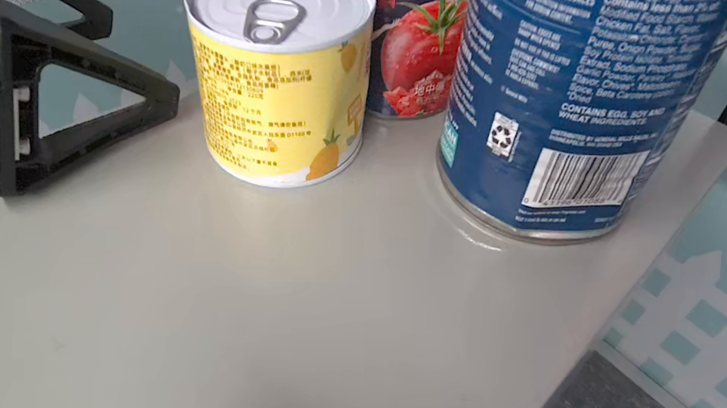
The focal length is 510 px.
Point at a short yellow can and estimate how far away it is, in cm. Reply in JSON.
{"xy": [281, 69], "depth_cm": 18.0}
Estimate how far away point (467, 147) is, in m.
0.198
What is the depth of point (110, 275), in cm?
18.7
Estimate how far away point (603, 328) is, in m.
0.183
